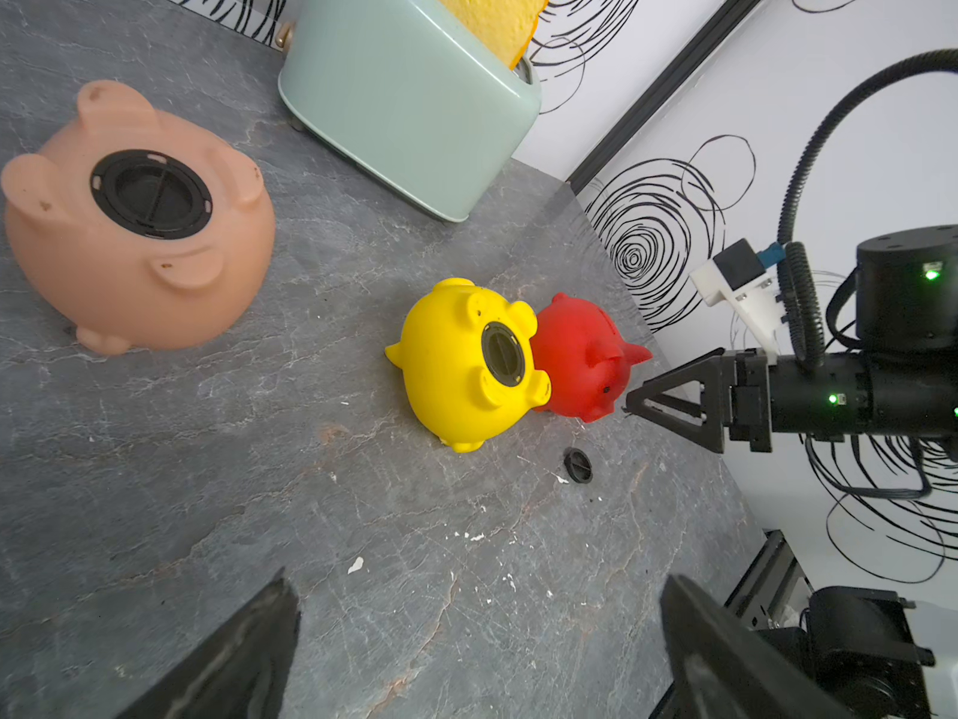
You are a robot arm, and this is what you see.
[request] Suppose the mint-green toaster at x=391, y=81 was accidentally set down in the red piggy bank at x=586, y=358's spot. To return it, should it go left or right in this view?
[A] left [B] right
[reply] [A] left
[request] Which sideways direction, right or left, would bring the gripper nearer to the mint-green toaster at x=391, y=81 as the camera sees it?
[A] right [B] left
[reply] [B] left
